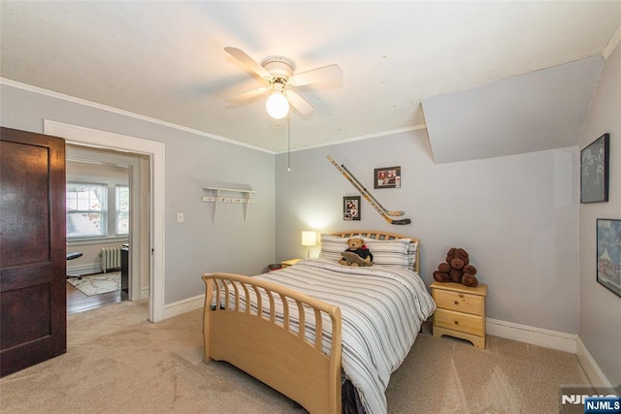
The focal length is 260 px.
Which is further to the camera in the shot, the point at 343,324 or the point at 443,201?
the point at 443,201

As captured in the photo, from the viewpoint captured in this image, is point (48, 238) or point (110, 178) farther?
point (110, 178)

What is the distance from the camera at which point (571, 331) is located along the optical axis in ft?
8.34

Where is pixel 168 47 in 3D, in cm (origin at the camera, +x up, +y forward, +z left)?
(108, 178, 97)

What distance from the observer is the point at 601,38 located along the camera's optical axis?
170 cm

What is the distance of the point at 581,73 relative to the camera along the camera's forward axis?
2.03 m

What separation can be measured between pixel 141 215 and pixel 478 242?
474cm

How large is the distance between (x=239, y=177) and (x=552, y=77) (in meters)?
3.78

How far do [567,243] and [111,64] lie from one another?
14.3ft

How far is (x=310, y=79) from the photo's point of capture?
5.86 ft

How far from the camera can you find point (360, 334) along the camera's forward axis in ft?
5.37

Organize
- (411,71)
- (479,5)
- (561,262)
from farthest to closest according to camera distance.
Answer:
1. (561,262)
2. (411,71)
3. (479,5)

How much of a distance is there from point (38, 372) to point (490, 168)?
15.6 feet

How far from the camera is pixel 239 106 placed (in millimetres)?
2709

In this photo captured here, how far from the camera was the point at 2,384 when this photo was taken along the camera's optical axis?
204 cm

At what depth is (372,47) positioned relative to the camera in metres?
1.78

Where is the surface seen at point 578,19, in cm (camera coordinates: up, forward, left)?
(109, 152, -156)

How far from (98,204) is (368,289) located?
680cm

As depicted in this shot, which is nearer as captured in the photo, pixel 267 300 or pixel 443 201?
pixel 267 300

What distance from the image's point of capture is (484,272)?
9.75 ft

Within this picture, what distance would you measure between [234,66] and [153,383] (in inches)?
101

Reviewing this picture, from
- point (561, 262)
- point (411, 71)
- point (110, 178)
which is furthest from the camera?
point (110, 178)

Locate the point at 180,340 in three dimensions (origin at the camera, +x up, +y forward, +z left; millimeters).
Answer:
(-1409, 2750, 1363)
